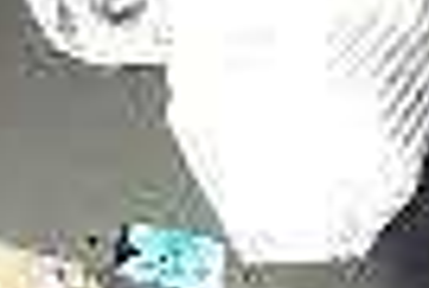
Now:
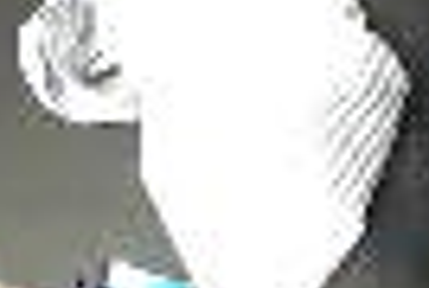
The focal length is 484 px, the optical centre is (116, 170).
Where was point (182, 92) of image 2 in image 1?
[214, 32]
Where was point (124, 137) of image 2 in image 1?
[149, 80]
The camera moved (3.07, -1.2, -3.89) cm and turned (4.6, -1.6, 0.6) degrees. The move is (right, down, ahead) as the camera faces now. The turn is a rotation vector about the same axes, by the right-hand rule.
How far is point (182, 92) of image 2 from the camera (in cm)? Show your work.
Same point in image 1: (214, 32)
Lens distortion: too large to triangulate
Depth by eye: about 38.4 cm
